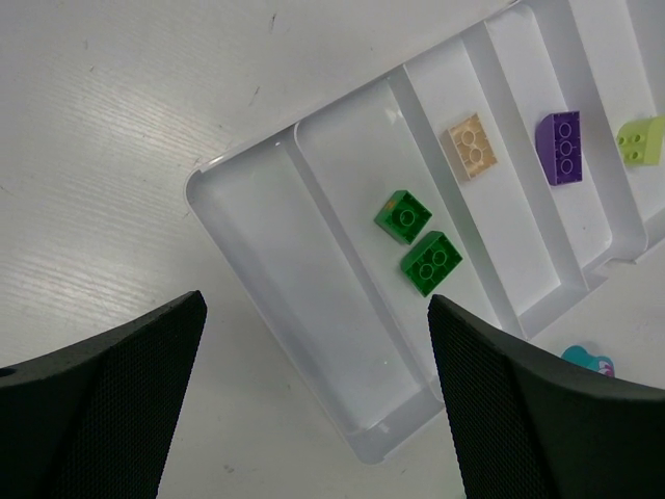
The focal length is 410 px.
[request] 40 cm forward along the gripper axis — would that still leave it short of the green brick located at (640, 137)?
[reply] no
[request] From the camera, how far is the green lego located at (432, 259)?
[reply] The photo places the green lego located at (432, 259) at a depth of 34.0 cm.
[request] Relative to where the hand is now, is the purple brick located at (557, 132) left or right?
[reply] The purple brick located at (557, 132) is positioned to the gripper's right.
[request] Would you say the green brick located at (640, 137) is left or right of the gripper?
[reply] The lateral correction needed for the green brick located at (640, 137) is to the right.
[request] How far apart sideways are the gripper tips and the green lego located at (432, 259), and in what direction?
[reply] The lateral move that lines the hand up with the green lego located at (432, 259) is 8.9 cm to the right.
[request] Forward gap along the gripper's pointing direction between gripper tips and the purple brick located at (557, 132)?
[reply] The remaining forward travel before the fingers are even with the purple brick located at (557, 132) is 23.6 cm.
